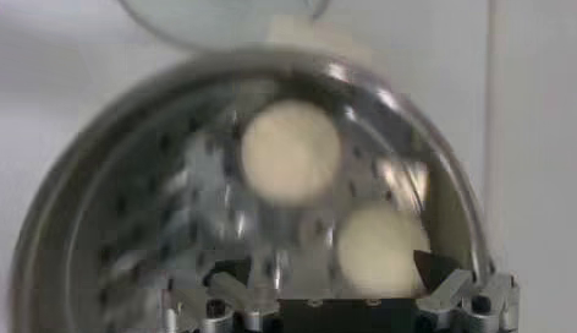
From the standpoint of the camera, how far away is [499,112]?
20.89 inches

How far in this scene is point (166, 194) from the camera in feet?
1.011

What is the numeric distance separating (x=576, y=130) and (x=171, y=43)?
22.06 inches

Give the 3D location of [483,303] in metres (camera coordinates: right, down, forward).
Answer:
(0.077, 0.054, 0.153)

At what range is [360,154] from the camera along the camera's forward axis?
1.060 feet

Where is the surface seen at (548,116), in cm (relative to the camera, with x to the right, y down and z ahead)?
(36.8, -7.0, 54.4)

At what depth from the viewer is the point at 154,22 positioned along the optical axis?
0.468 metres

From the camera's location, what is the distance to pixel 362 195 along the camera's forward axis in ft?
1.072

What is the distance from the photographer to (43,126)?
440mm

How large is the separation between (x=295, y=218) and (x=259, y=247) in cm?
3.6

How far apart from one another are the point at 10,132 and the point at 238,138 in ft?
0.899

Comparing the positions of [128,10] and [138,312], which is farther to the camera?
[128,10]

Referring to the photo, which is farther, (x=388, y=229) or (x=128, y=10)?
(x=128, y=10)

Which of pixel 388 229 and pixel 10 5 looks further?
pixel 10 5

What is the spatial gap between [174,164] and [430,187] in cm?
19.5

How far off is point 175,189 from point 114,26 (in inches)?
10.03

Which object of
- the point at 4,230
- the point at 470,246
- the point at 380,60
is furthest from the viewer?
the point at 380,60

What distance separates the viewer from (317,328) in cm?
14.8

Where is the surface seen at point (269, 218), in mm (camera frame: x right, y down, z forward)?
(-14, 41, 318)

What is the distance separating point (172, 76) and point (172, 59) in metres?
0.250

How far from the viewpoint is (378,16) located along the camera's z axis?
20.24 inches

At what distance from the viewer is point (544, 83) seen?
1.798ft

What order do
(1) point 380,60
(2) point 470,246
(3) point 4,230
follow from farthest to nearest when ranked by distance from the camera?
1. (1) point 380,60
2. (3) point 4,230
3. (2) point 470,246
